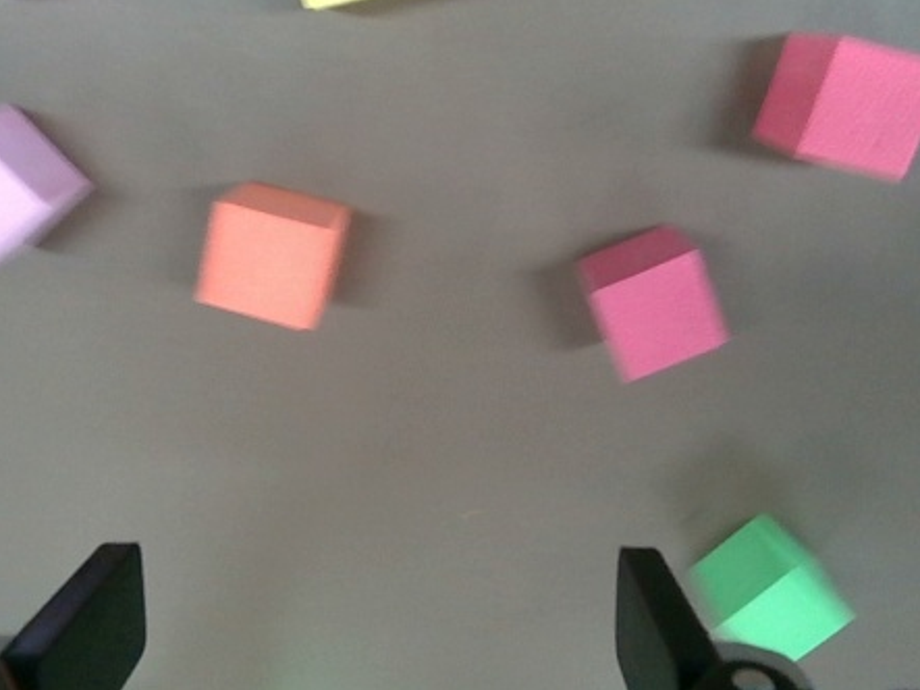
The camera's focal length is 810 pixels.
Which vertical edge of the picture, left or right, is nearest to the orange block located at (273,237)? left
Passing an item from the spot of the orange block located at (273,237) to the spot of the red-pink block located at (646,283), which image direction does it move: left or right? right
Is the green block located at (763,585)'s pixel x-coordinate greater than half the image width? yes
